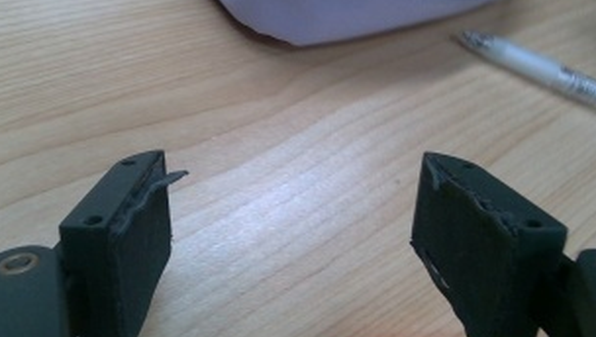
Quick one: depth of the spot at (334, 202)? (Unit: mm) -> 151 mm
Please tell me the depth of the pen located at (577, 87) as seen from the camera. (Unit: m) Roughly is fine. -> 0.23 m
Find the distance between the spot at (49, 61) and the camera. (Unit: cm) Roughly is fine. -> 14 cm
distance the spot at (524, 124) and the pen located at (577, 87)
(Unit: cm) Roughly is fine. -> 5 cm
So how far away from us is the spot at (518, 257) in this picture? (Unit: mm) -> 73 mm
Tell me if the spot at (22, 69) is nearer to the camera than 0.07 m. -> no
